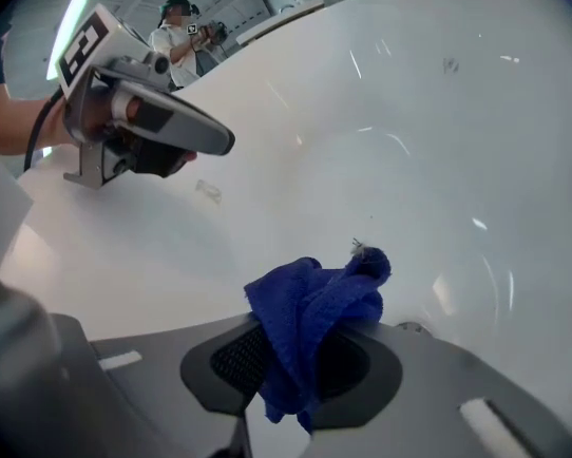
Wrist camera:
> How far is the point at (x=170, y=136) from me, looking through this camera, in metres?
0.098
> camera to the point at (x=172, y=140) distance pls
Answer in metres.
0.101
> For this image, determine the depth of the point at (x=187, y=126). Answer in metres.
0.098
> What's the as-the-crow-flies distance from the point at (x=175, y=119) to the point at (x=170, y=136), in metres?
0.014
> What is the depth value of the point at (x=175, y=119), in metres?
0.090
